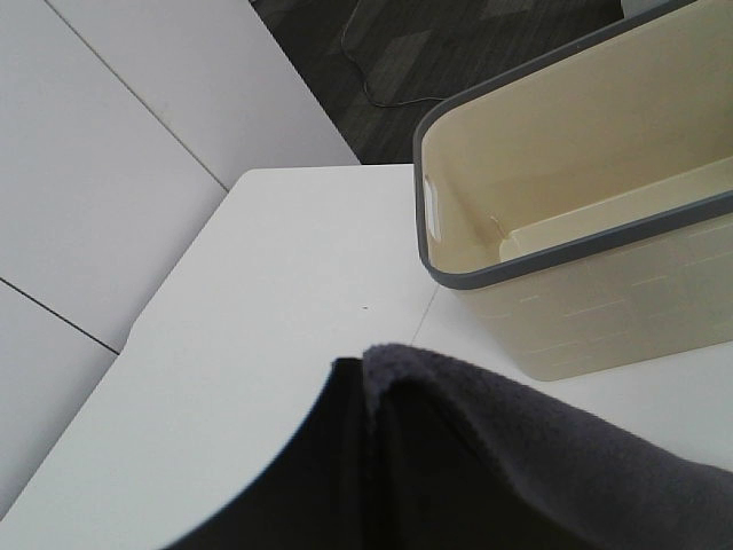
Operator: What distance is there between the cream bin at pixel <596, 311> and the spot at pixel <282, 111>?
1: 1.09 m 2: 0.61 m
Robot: 1: 1.09 m
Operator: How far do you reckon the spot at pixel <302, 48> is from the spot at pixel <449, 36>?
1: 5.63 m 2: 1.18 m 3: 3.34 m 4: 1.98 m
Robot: 2: 1.18 m
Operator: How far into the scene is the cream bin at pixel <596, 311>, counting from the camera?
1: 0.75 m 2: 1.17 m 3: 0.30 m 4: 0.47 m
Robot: 4: 0.47 m
